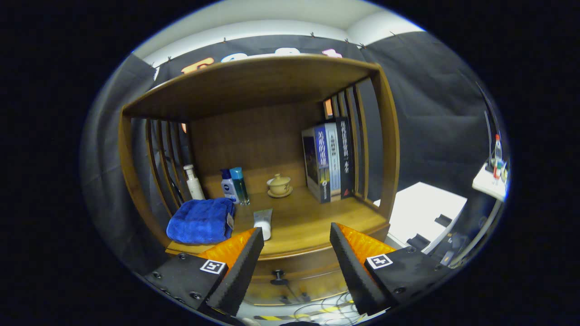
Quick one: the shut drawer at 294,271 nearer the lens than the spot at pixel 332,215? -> Yes.
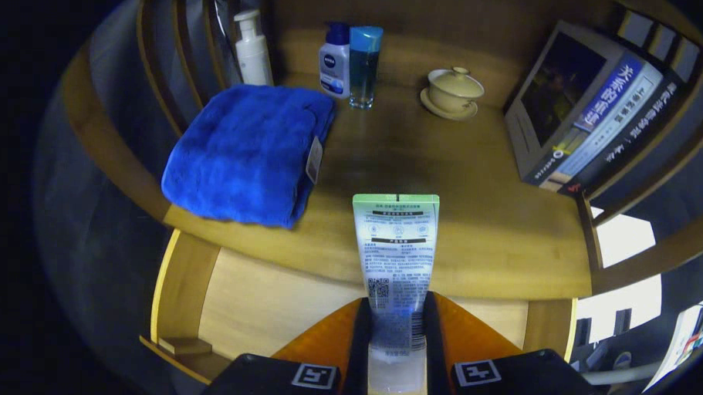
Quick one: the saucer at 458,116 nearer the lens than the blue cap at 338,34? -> No.
